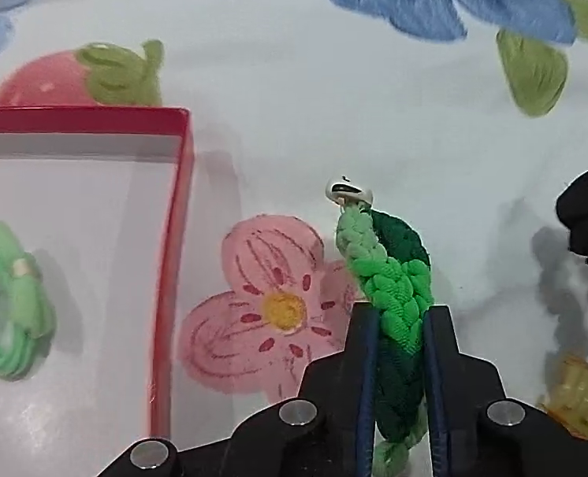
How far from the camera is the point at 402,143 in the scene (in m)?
0.21

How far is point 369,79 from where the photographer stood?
0.22m

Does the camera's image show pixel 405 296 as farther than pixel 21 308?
No

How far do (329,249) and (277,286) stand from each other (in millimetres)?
25

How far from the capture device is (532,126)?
224mm

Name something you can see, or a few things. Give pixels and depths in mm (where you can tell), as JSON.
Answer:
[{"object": "small white charm", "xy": [348, 191]}, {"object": "flowered cloth", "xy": [279, 57], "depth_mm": 222}, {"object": "light-green hair tie", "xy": [7, 309]}, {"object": "red box", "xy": [176, 231], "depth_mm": 174}]

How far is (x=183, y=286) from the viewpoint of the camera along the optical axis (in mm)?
177

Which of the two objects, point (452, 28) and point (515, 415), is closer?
point (515, 415)

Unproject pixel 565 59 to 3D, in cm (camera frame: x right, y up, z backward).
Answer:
(16.1, 10.8, -24.5)

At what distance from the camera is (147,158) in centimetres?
19.9

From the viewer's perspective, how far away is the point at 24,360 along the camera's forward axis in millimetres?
158

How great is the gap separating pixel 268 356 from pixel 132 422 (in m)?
0.05

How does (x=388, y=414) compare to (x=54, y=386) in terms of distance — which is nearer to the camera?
(x=388, y=414)

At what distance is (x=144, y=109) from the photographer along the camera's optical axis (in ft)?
0.59

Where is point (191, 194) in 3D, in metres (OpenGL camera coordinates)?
(-0.042, 0.017, -0.195)

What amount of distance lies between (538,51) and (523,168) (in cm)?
9.0

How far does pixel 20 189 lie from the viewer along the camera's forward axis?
189 mm

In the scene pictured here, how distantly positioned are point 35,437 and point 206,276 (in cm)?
9.1
